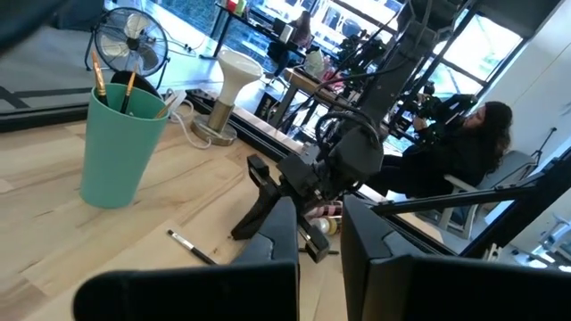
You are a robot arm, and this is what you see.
Query: Which is nearer in depth, the surface at (368, 190) or the surface at (271, 17)?
Result: The surface at (368, 190).
Query: Give an estimate of the distance between the surface at (271, 17) and the surface at (313, 42). Roughly is fine.
Result: 62 centimetres.
Query: How far is the surface at (313, 42) from where the picture was taken? Roughly is fine.
Result: 372 centimetres.
Query: Along the viewing direction, how far away is the surface at (124, 45)? Roughly is fine.
Result: 240 centimetres.
Query: Distance of the surface at (142, 147) from the lens? Roughly is fine.
Result: 31 centimetres.
Query: Give me the depth of the surface at (132, 242). Roughly is fine.
Result: 32 centimetres.
Query: Give me the range from the camera to the surface at (549, 147). Roughly is fine.
Result: 365 centimetres.
